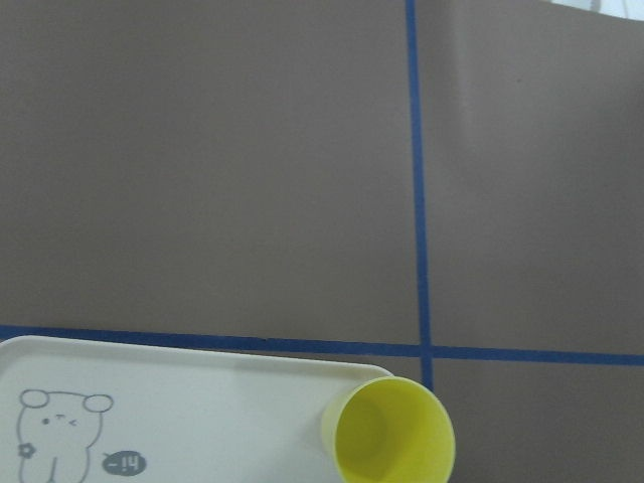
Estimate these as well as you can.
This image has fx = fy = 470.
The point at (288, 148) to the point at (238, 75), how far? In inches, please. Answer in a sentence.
The estimated distance from the point at (238, 75) to the point at (288, 148) is 3.2 inches.

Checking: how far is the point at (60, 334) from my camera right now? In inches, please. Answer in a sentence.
The point at (60, 334) has a depth from the camera of 13.1 inches.

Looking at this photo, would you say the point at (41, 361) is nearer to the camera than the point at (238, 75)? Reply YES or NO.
YES

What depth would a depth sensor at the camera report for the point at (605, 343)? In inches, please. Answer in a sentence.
Measured from the camera, the point at (605, 343) is 16.7 inches away.

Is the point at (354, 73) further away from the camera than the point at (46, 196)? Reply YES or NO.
YES

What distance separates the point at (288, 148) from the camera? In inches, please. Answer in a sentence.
The point at (288, 148) has a depth from the camera of 16.2 inches.

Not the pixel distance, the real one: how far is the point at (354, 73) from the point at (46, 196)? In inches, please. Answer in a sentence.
The point at (354, 73) and the point at (46, 196) sit about 11.3 inches from each other.

